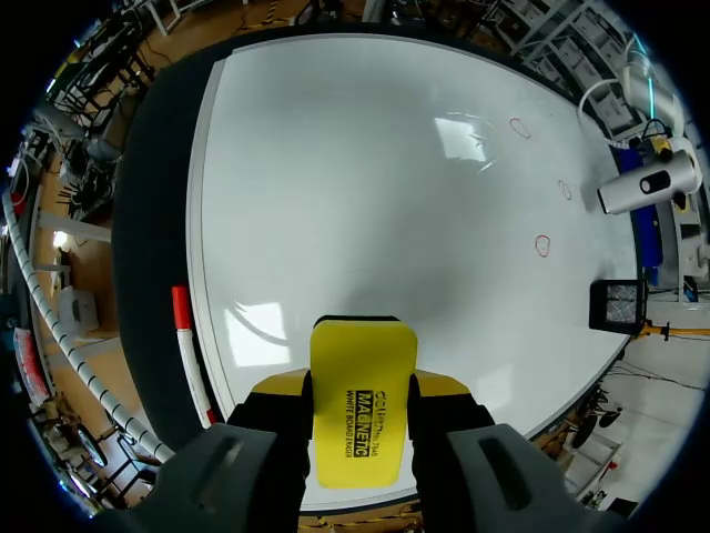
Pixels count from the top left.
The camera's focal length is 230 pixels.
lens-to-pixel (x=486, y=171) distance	20 cm
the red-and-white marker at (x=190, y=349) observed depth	16 cm
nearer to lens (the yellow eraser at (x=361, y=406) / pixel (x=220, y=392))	the yellow eraser at (x=361, y=406)
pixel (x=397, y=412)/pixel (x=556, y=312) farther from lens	pixel (x=556, y=312)
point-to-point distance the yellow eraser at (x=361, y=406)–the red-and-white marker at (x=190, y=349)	16 cm
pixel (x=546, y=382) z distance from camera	21 cm
